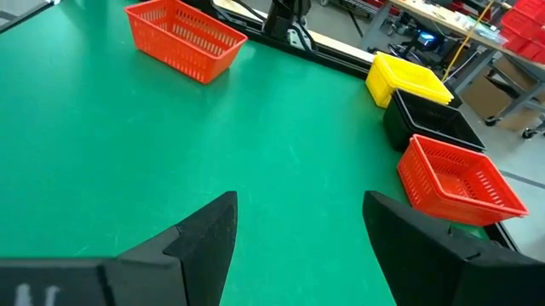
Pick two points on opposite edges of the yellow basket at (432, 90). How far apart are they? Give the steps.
Real size: about 16.3 cm
Edges: (368, 74), (448, 103)
Size in pixels = sqrt((448 - 368)^2 + (103 - 74)^2) = 85 px
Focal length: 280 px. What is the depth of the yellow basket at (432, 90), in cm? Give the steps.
Depth = focal length * real size / size in pixels = 280 * 16.3 / 85 = 53.7 cm
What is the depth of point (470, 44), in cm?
266.6
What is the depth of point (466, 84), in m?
2.77
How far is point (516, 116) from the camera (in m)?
2.88
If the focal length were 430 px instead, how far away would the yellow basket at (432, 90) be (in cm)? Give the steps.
Depth = focal length * real size / size in pixels = 430 * 16.3 / 85 = 82.5 cm
